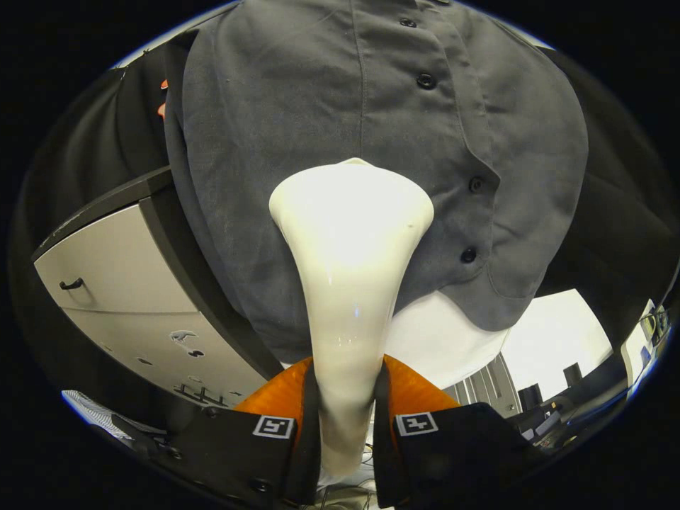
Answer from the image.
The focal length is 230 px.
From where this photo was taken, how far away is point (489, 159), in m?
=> 0.147 m
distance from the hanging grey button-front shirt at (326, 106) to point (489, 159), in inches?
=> 5.3 in
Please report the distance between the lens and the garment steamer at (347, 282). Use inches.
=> 4.7 in
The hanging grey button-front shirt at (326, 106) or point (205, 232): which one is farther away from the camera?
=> point (205, 232)
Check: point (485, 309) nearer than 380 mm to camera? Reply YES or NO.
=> YES
